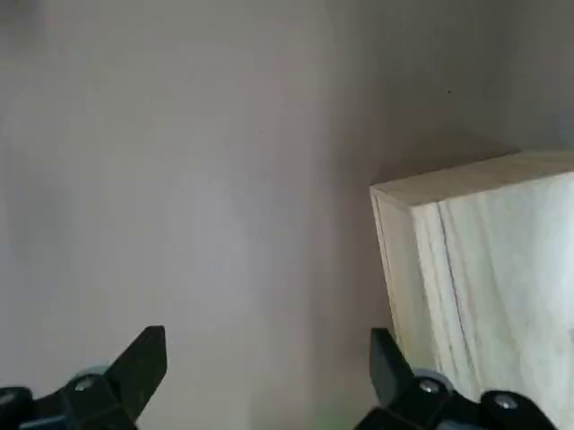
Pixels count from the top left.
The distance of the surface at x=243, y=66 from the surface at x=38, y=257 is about 47.5 centimeters.
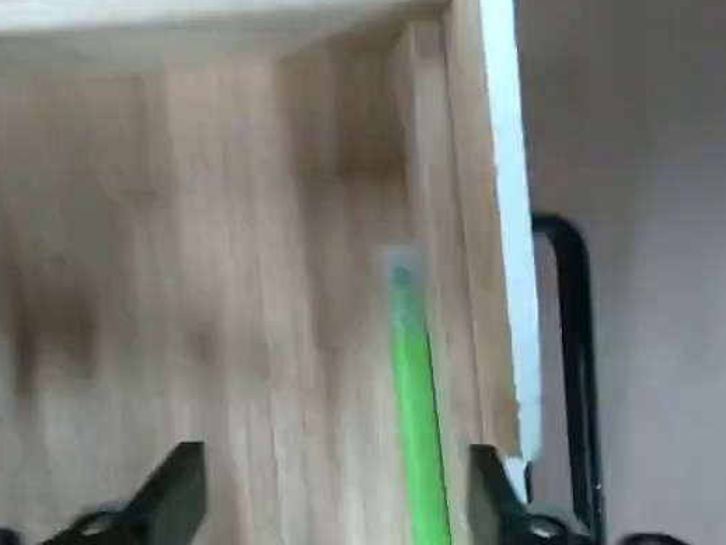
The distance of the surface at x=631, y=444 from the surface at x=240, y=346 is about 27.2 centimeters.
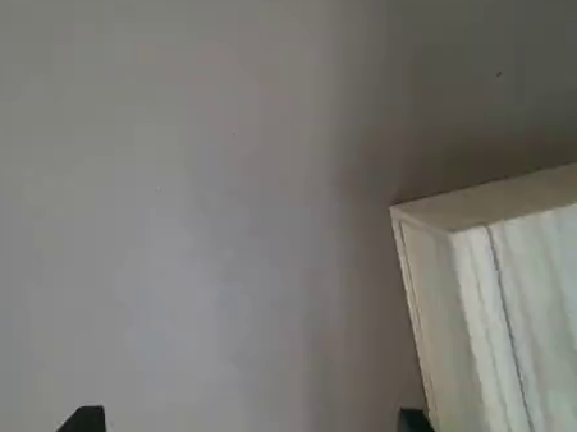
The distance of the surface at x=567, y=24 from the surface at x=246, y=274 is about 44.2 centimeters.
